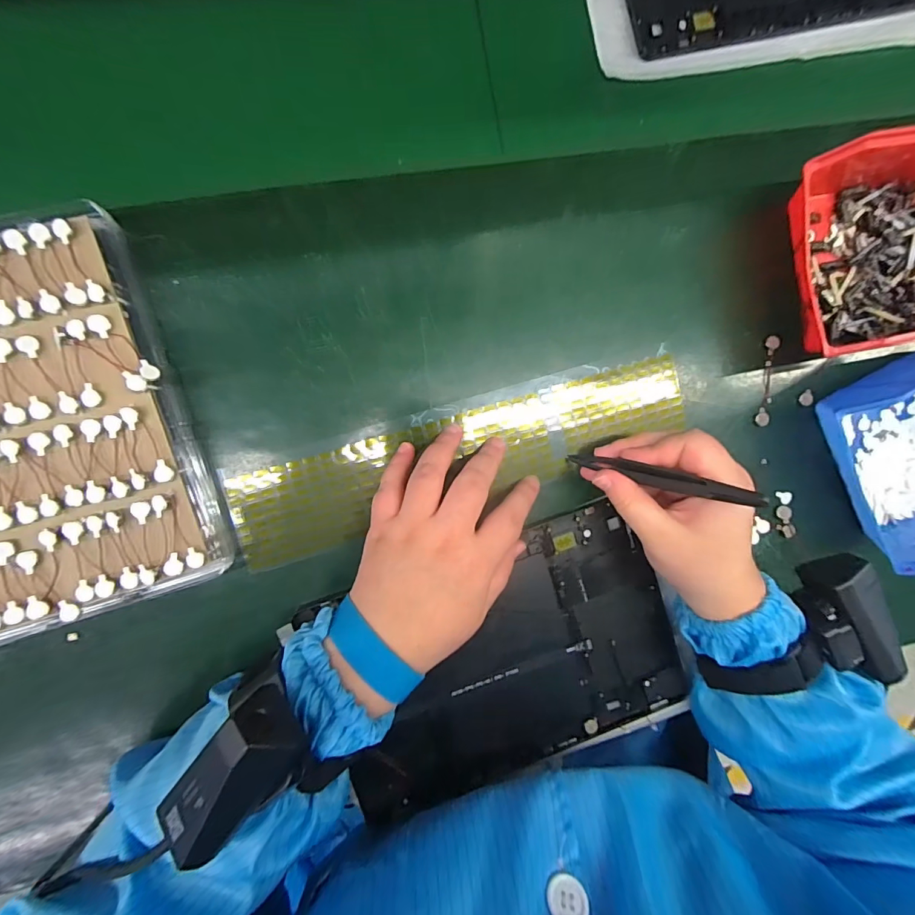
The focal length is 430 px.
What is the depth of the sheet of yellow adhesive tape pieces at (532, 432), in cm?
28.6
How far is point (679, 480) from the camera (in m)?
0.253
